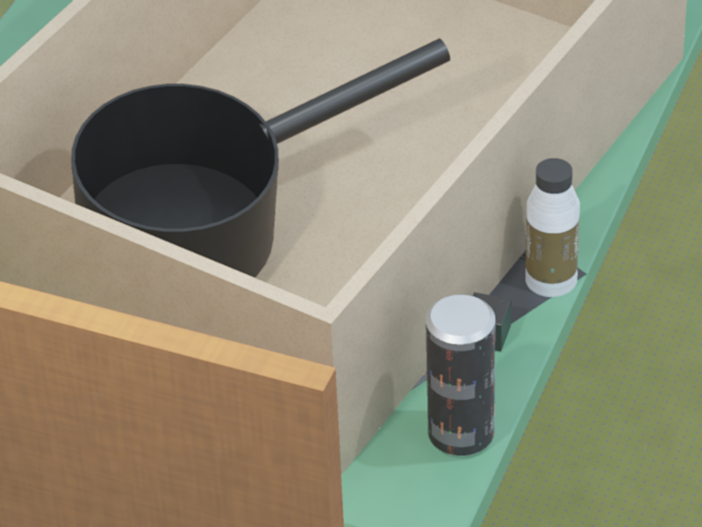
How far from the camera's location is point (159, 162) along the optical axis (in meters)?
2.25

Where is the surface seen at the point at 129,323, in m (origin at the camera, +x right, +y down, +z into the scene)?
(-0.134, 0.036, 1.573)

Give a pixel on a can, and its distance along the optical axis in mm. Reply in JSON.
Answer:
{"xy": [461, 375], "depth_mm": 1996}

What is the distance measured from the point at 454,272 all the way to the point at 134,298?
262 mm

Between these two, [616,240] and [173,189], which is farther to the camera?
[616,240]

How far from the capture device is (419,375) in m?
2.12

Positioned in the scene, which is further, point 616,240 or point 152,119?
point 616,240

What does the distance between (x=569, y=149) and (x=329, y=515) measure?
716 mm

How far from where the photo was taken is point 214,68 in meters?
2.42

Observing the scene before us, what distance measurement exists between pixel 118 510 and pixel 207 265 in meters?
0.34

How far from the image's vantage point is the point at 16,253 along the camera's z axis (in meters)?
2.11

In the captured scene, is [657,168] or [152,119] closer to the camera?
[152,119]

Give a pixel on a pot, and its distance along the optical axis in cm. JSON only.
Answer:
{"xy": [208, 159], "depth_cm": 224.8}

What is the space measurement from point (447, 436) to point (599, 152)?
1.250 ft

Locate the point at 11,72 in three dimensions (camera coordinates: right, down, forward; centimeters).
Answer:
(-28.1, -15.8, 216.4)

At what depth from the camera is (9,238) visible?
2098 millimetres

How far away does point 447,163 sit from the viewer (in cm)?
231.5

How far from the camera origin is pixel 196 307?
2.02m

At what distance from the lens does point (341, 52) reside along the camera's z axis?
243.5 centimetres
